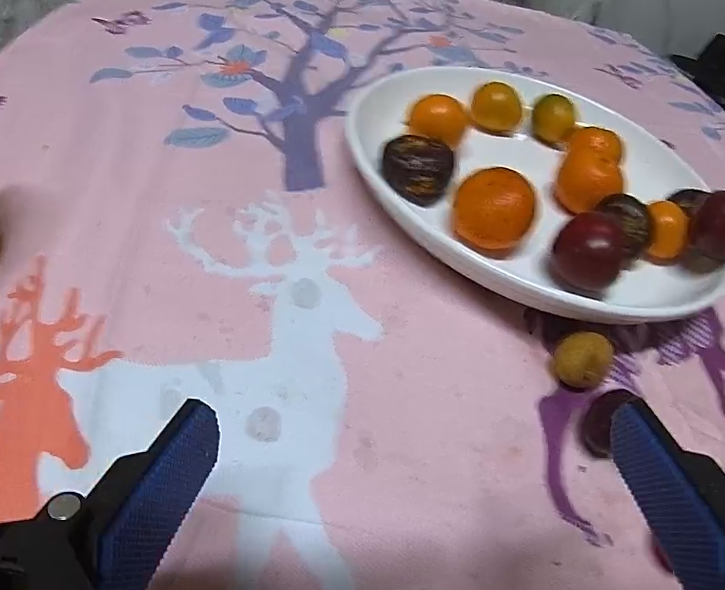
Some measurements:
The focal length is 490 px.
Operator: At what distance from the camera does the spot at pixel (x=59, y=326) appear?
Robot: 0.182 m
Operator: Farther one, the spot at pixel (x=61, y=370) or the spot at pixel (x=146, y=293)?
Robot: The spot at pixel (x=146, y=293)
Operator: what is distance between the spot at pixel (x=61, y=370) and the spot at pixel (x=59, y=326)
Robot: 0.023 m
